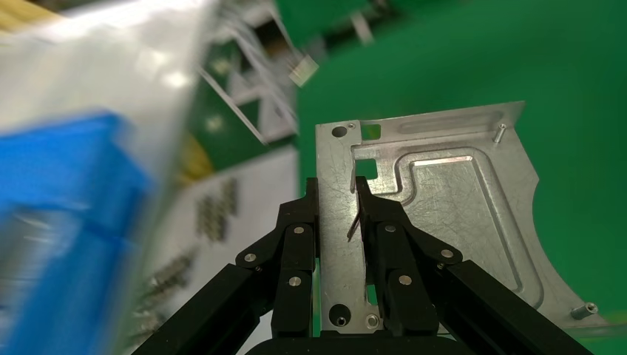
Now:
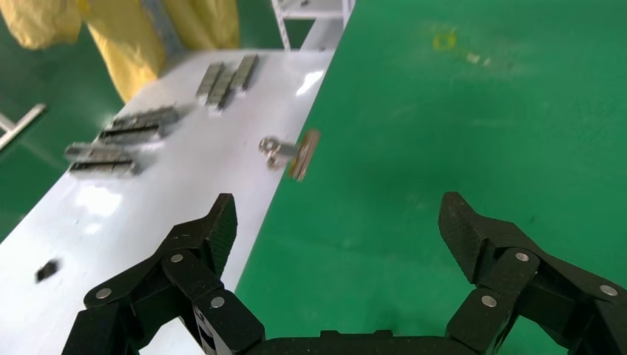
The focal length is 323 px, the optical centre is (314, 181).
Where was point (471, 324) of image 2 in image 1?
on the gripper
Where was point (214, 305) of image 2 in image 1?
on the gripper
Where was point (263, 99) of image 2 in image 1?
[255, 219]
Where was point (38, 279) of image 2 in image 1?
out of view
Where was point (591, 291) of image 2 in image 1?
on the gripper
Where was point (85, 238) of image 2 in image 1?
out of view
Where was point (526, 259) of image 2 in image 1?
on the gripper
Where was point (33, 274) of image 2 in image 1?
out of view
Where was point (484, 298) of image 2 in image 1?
on the gripper
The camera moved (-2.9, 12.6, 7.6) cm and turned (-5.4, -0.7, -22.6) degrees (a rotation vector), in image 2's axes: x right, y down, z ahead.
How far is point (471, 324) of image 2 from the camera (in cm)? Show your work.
In image 1: it moves with the camera, so can't triangulate
Depth ≈ 7.9 cm
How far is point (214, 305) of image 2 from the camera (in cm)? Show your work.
In image 1: it moves with the camera, so can't triangulate
Depth ≈ 8.7 cm
